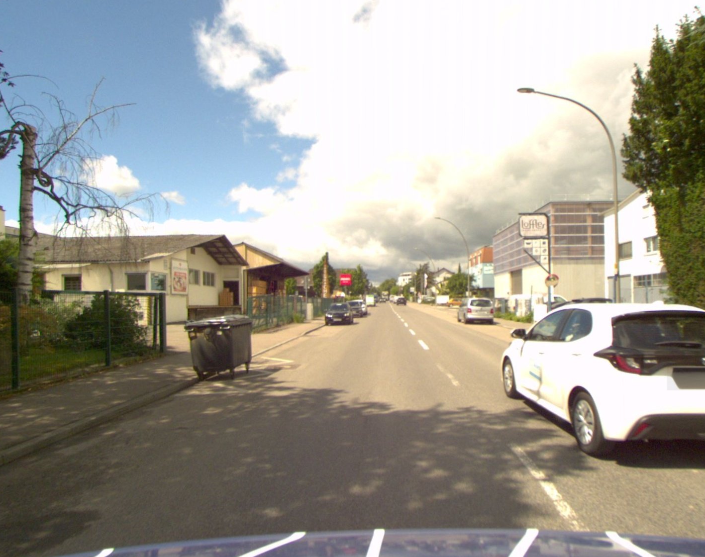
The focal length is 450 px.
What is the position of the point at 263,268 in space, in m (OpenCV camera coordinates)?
(-9.85, -0.92, 52.01)

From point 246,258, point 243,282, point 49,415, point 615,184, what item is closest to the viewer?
point 49,415

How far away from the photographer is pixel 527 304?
90.0 ft

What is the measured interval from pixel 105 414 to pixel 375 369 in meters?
5.67

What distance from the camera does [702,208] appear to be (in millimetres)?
10892

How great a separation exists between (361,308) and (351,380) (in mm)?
31235

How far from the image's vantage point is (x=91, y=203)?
38.5 ft

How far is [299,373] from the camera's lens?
34.7 feet

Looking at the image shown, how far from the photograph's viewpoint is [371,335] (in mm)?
20463

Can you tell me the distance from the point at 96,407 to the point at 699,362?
25.8 feet

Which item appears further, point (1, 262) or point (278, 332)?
point (278, 332)

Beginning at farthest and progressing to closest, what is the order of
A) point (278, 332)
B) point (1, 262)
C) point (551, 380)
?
point (278, 332) → point (1, 262) → point (551, 380)

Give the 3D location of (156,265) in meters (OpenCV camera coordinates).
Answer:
(-11.22, -0.67, 27.04)

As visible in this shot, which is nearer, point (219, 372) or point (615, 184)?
point (219, 372)

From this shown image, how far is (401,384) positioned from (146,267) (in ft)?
71.7

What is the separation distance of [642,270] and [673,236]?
2661cm

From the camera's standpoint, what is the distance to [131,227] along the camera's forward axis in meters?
12.4

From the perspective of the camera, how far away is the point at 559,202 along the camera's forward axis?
164 feet

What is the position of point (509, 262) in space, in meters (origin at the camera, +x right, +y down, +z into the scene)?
(23.87, -2.22, 67.12)

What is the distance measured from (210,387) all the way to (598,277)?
50.4 m

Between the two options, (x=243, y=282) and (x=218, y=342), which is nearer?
(x=218, y=342)

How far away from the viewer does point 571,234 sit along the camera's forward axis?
49.7m

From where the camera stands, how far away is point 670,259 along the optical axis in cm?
1239
